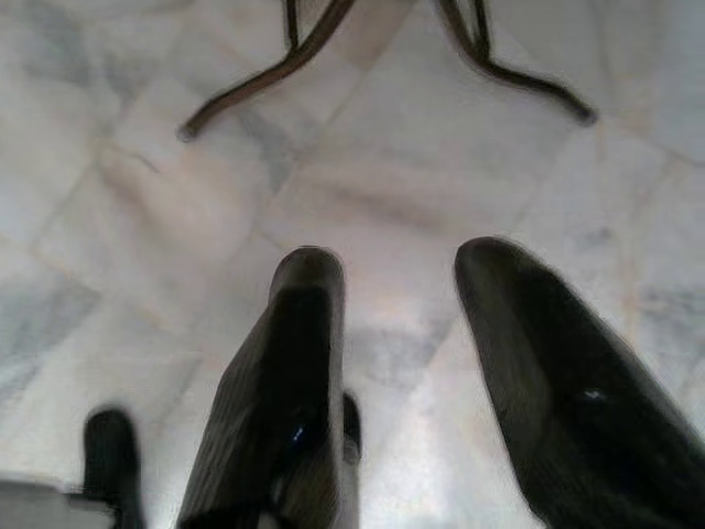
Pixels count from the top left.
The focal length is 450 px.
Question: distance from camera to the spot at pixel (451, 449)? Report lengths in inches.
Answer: 23.7in.

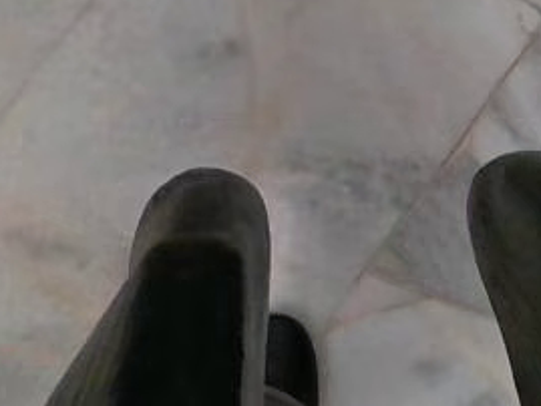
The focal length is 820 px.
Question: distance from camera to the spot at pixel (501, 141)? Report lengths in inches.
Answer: 25.8in.

